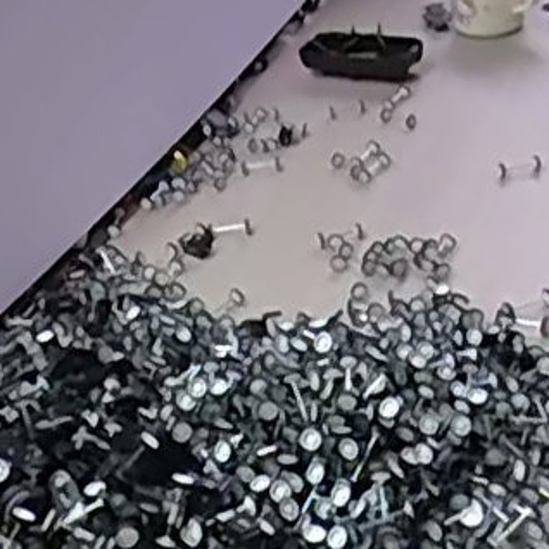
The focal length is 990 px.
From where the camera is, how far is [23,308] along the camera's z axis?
0.65 m

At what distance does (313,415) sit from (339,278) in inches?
7.13

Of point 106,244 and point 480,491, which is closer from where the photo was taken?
point 480,491

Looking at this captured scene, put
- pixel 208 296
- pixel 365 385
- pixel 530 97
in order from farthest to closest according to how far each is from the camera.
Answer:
pixel 530 97
pixel 208 296
pixel 365 385

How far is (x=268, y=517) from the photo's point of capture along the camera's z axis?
1.465 feet

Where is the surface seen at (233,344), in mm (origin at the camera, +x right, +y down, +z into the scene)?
(-21, 37, 538)

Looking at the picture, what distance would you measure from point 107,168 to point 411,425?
942 mm

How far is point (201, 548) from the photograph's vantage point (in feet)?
1.40

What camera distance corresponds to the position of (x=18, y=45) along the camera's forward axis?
1.25 m

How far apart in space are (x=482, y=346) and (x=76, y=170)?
2.995 ft

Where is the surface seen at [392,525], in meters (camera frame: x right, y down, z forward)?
(0.050, 0.106, 0.428)

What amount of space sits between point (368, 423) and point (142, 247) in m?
0.27

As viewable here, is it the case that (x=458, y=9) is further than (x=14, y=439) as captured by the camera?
Yes

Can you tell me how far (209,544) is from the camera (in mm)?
426

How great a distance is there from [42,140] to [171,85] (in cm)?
20.2

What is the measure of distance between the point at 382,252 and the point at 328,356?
16.2cm

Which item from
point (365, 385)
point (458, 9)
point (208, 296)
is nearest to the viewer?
point (365, 385)

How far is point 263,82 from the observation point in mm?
875

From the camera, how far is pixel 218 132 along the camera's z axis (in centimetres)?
80.8

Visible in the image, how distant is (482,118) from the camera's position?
0.78 metres

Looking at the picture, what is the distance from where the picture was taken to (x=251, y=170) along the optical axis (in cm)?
75.6

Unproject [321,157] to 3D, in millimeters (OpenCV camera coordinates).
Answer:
(36, -89, 752)

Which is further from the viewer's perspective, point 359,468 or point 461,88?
point 461,88
